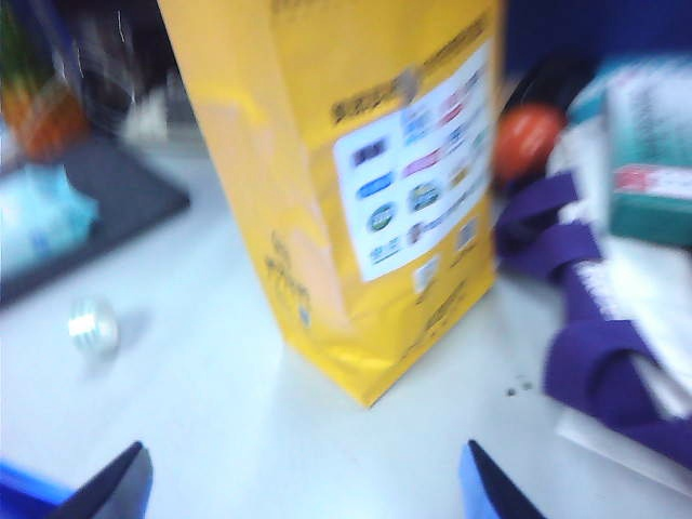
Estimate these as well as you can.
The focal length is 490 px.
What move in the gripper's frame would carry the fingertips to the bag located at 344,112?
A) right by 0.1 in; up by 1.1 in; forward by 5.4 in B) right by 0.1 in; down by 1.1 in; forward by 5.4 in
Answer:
A
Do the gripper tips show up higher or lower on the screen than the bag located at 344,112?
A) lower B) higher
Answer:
A
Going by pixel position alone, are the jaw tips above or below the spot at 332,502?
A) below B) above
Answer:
B
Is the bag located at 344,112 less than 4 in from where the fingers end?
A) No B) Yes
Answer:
A
